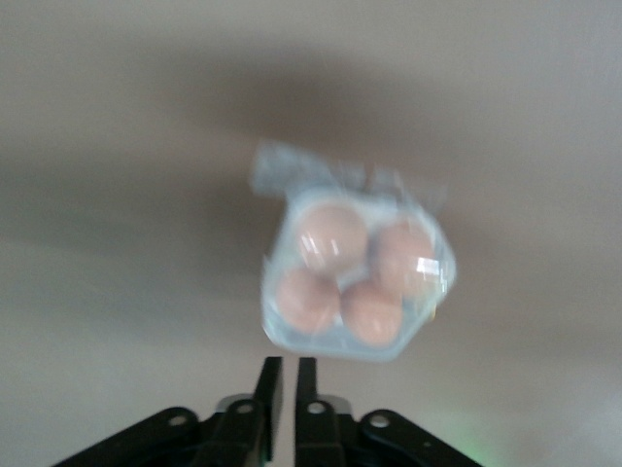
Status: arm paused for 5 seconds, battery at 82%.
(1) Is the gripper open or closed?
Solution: Closed
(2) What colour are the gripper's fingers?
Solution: Black
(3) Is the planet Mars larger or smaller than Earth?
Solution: Mars is smaller, at about half of Earth's diameter.
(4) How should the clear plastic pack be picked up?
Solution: Grip it gently and keep it level, because the eggs inside can crack easily.
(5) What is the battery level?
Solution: 82%
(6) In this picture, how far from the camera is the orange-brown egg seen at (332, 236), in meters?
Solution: Depth: 0.212 meters.
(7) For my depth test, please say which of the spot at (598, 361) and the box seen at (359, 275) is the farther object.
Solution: My answer is the spot at (598, 361).
